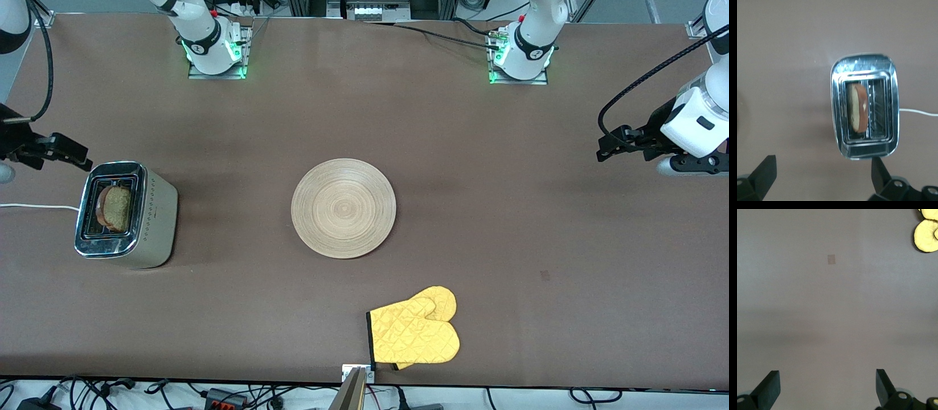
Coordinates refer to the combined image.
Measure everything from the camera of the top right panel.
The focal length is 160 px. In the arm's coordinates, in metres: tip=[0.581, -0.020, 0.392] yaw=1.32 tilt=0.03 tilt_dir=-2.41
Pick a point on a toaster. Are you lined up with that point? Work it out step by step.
Toaster: at (865, 67)
Where the gripper would land: (832, 116)
Offset right in the image ~ 0.074 m
Offset up in the image ~ 0.113 m
Image right, in the arm's axes = (cos(yaw), sin(yaw)) = (cos(1.32), sin(1.32)) = (0.248, 0.969)
Image up, in the arm's axes = (-sin(yaw), cos(yaw)) = (-0.969, 0.248)
Move = offset right * image right + offset up * image up = 0.074 * (0.248, 0.969) + 0.113 * (-0.969, 0.248) = (-0.091, 0.100) m
Goal = tip + move = (0.581, -0.020) + (-0.091, 0.100) = (0.490, 0.080) m
Distance to move = sqrt((-0.091)**2 + 0.100**2) = 0.135 m
Lined up (within 0.02 m)? 0.135 >= 0.02, so no
